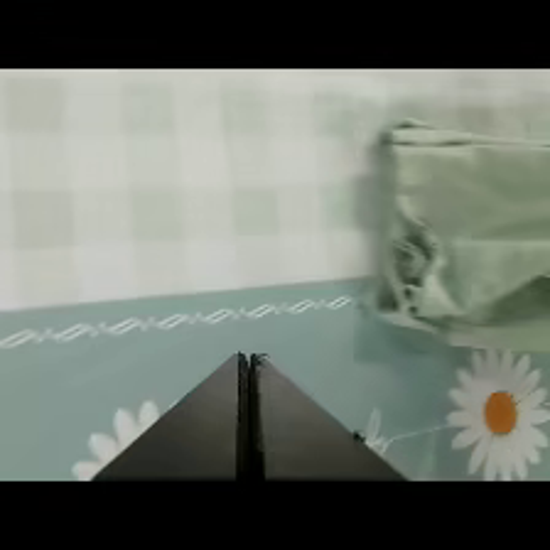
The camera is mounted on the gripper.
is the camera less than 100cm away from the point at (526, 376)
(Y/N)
Y
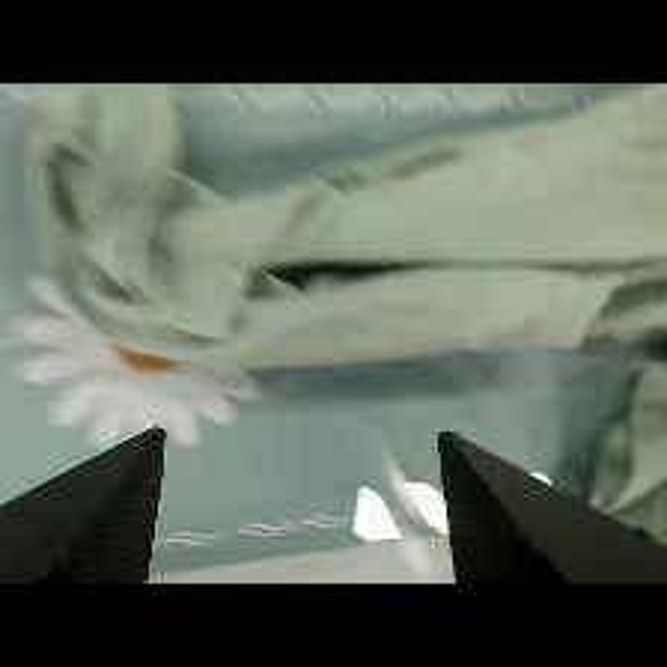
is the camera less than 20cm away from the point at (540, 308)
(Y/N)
N
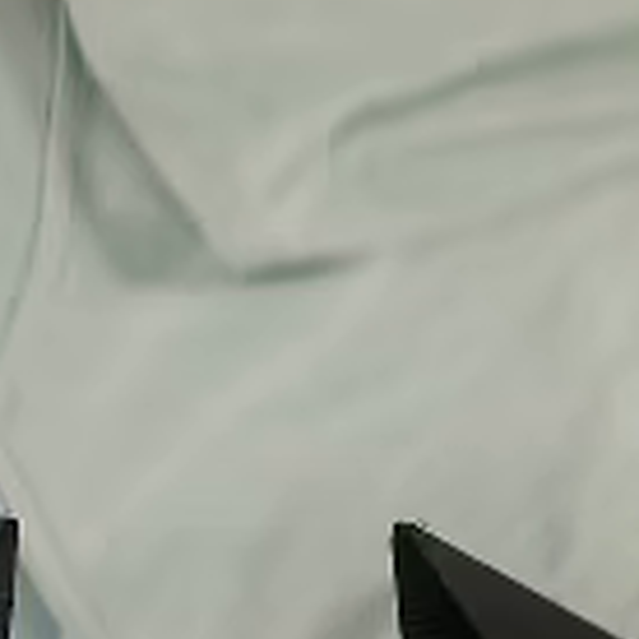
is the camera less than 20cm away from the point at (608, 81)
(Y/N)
N
